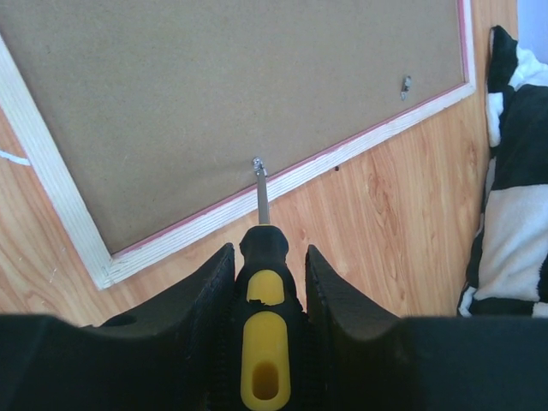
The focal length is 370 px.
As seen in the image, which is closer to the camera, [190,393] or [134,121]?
[190,393]

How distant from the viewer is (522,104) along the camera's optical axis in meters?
0.456

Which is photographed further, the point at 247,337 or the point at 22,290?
the point at 22,290

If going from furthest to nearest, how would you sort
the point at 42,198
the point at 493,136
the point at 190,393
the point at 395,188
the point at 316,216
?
the point at 493,136, the point at 395,188, the point at 316,216, the point at 42,198, the point at 190,393

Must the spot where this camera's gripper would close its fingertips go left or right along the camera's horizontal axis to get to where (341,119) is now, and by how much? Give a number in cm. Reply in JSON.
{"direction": "right", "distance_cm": 5.9}

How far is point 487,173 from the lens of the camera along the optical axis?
500 millimetres

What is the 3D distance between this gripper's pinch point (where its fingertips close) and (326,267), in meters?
0.038

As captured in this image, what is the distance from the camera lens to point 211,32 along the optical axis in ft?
0.778

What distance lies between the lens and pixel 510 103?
46.9 cm

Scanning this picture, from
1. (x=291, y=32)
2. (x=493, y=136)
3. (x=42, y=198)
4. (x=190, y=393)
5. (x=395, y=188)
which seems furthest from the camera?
(x=493, y=136)

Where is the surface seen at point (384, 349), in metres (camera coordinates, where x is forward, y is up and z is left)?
(0.036, -0.014, -0.011)

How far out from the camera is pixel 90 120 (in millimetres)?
206

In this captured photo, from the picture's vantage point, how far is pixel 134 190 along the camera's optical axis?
8.87 inches

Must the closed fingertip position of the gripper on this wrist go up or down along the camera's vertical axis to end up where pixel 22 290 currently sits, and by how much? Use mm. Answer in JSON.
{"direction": "down", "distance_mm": 29}

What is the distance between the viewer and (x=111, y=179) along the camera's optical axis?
0.217 m

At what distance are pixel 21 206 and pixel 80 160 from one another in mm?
39

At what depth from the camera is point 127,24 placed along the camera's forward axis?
0.685ft

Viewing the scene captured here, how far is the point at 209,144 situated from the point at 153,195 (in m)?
0.050

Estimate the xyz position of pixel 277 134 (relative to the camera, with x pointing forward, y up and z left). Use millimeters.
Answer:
(280, 54, -3)

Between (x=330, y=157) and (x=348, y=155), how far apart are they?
0.072 feet

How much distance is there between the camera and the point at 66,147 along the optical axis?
0.202 m

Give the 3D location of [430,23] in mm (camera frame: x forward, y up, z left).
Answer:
(367, 186, -160)

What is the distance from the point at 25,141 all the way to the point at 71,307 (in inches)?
3.92

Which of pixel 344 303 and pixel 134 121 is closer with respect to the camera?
pixel 344 303

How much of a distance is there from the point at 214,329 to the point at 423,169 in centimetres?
38.0

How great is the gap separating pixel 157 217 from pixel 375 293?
10.18 inches

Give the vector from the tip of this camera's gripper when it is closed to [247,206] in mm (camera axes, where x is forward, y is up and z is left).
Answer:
(117, 18, 18)
